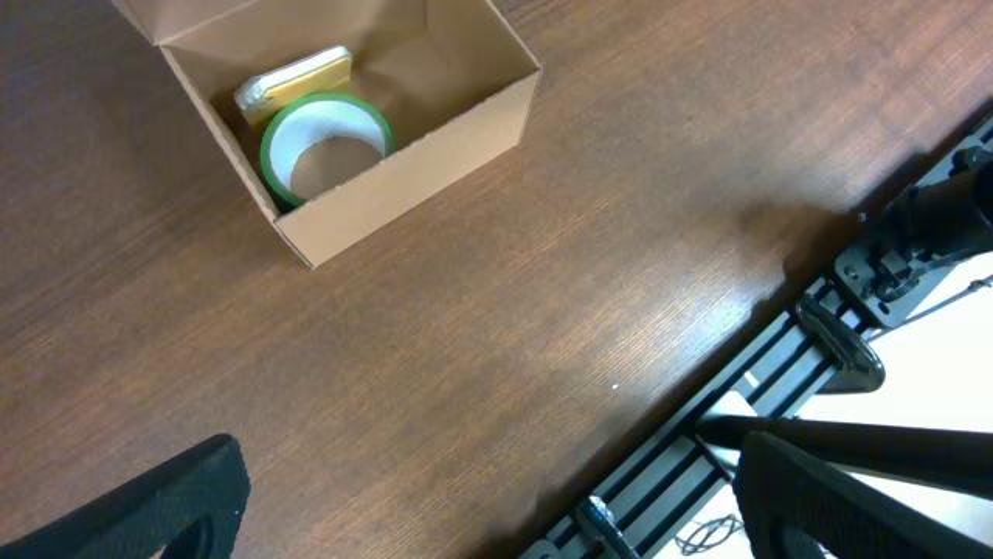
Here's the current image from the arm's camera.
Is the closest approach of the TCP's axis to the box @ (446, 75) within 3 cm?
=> no
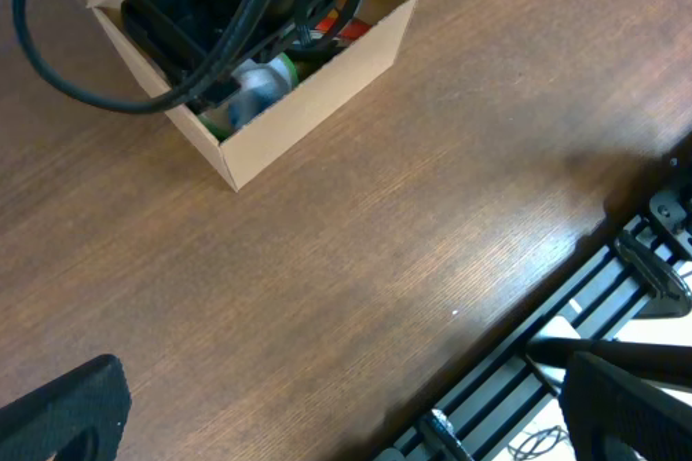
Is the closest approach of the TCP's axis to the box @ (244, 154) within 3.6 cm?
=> no
